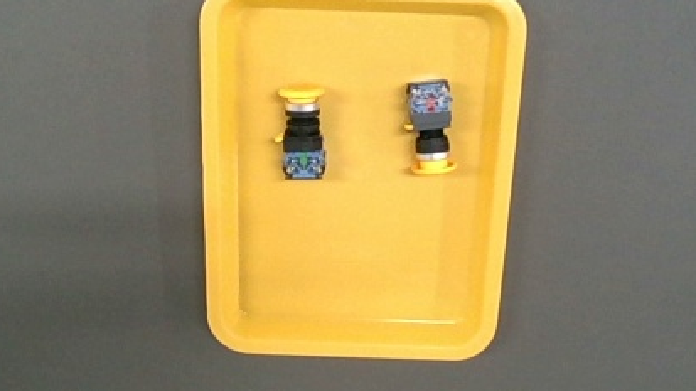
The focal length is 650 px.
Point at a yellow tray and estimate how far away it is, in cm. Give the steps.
Position in the image: (374, 262)
Endpoints: (204, 163), (510, 174)
Size in pixels = √((510 − 204)² + (174 − 163)²) = 306 px
True size ≈ 26.3 cm
Depth = focal length × true size ÷ size in pixels = 650 × 26.3 ÷ 306 = 55.9 cm
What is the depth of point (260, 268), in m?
0.614
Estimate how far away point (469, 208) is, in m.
0.593
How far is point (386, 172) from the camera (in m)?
0.587
